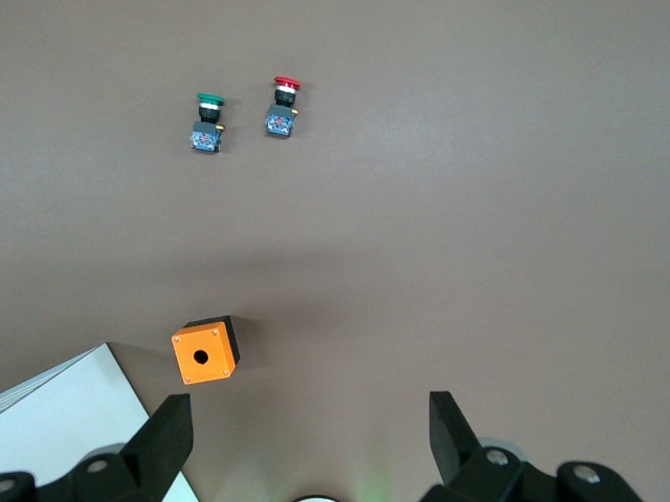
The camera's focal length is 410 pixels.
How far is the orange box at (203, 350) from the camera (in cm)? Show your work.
True size ≈ 8.7 cm
Edge pixels: (176, 356), (235, 344)
Size in pixels = √((235 − 176)² + (356 − 344)²) = 60 px
Distance = focal length × true size / size in pixels = 410 × 8.7 / 60 = 59.4 cm
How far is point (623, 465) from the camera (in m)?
0.686
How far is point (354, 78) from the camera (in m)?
0.589
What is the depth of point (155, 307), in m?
0.650
